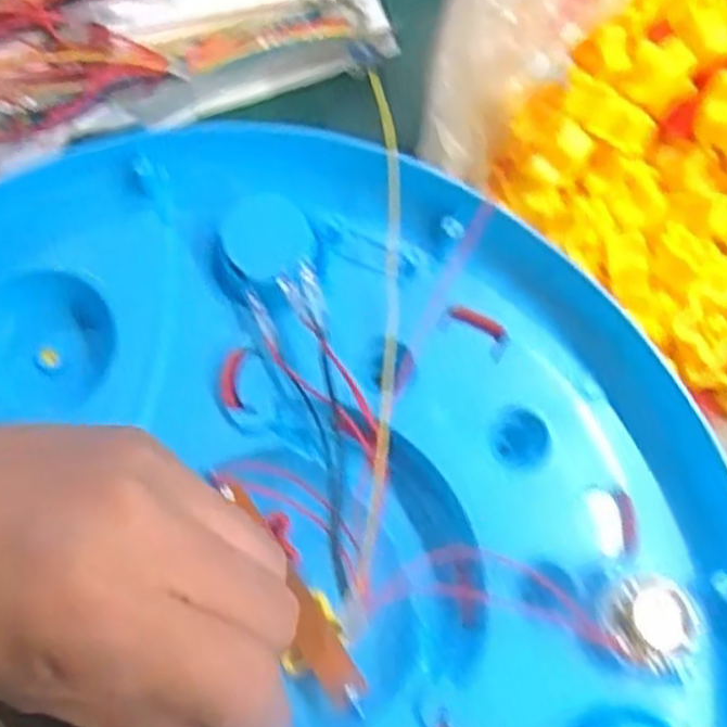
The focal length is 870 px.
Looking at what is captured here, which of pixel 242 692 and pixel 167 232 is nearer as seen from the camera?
pixel 242 692

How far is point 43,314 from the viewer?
1.018 ft

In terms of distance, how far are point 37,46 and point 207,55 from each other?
7.0cm

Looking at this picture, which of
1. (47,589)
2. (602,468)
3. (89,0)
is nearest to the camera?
(47,589)

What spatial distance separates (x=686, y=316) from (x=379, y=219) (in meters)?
0.110

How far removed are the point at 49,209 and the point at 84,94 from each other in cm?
7.1

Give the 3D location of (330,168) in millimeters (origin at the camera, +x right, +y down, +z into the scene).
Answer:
(-12, -69, 309)

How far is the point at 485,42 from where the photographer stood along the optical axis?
303 mm

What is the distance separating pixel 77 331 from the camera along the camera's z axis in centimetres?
31.7

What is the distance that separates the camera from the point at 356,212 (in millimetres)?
314

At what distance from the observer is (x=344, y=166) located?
309 mm

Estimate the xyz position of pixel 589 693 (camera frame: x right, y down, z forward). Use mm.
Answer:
(69, 102, 277)

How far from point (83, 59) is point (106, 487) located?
0.722 feet

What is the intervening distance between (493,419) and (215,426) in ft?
0.311

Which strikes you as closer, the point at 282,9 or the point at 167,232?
the point at 167,232

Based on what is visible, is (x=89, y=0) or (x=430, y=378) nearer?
(x=430, y=378)

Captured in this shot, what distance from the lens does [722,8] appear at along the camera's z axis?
0.328 meters

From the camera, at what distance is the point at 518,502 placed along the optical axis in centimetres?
29.5

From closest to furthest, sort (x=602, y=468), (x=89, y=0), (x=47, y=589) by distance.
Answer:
(x=47, y=589)
(x=602, y=468)
(x=89, y=0)

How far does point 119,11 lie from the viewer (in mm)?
354

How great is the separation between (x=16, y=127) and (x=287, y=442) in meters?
0.169

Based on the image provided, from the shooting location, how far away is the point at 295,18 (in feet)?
1.221

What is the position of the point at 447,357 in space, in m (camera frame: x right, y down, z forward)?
(0.028, -0.002, 0.306)
